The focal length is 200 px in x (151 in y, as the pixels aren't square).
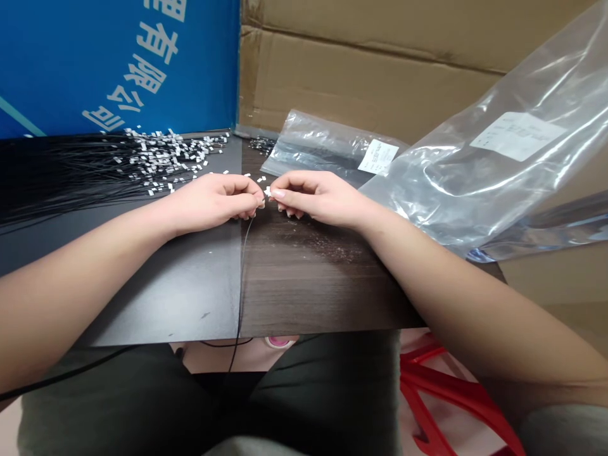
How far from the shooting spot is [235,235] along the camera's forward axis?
262 mm

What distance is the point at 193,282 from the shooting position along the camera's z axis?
0.21m

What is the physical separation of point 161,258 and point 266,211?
0.16 m

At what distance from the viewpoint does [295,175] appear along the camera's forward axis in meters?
0.24

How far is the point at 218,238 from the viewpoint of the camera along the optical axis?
0.830ft

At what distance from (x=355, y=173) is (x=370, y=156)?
4.2cm

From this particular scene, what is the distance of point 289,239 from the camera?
285 mm

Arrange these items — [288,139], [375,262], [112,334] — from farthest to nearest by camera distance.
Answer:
1. [288,139]
2. [375,262]
3. [112,334]

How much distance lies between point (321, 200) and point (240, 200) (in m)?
0.09

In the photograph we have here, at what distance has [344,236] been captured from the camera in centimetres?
31.6

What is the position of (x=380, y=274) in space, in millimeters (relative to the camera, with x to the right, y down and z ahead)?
(100, 83, 299)

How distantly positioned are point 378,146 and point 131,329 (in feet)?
1.58

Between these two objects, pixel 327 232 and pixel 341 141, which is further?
pixel 341 141

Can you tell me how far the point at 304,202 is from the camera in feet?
0.75

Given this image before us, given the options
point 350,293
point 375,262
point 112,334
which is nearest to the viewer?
point 112,334

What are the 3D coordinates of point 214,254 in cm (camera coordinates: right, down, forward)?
(-11.3, 4.4, 23.8)

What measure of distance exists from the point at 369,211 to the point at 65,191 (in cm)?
41.8

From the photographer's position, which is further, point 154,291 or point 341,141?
point 341,141

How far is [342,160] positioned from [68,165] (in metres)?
0.43

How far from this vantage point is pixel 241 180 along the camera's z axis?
0.23 m

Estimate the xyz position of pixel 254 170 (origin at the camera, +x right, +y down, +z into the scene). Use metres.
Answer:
(-0.089, -0.135, 0.348)

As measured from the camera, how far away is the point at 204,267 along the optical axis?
0.741 ft
